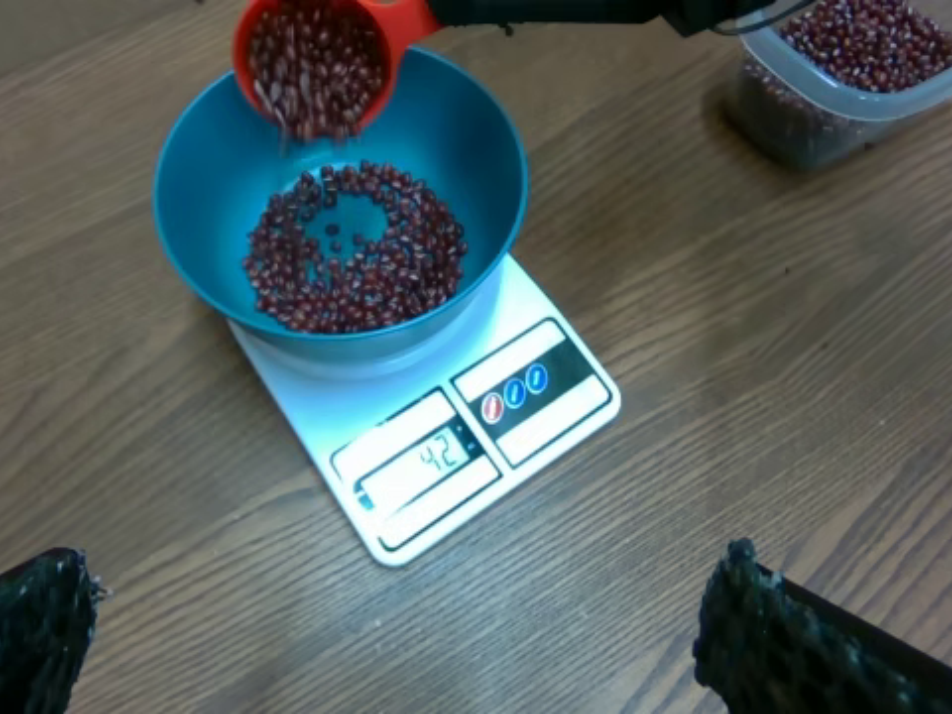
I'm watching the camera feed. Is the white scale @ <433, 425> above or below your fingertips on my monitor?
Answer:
The white scale @ <433, 425> appears above the fingertips in the camera image.
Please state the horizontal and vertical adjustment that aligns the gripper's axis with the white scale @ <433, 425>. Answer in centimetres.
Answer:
Shift 1.4 centimetres to the right and 10.2 centimetres down.
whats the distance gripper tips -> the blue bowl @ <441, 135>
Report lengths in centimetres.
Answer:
Something like 29.4 centimetres.
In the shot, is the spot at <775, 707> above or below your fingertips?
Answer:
In the shot, the spot at <775, 707> is below the fingertips.
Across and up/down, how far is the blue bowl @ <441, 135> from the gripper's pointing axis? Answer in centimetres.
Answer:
In the tool frame, pointing the fingers straight at the blue bowl @ <441, 135> calls for a shift of 1.9 centimetres to the right and 2.7 centimetres up.
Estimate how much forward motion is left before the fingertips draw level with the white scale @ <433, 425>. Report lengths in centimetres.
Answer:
20.8 centimetres ahead.
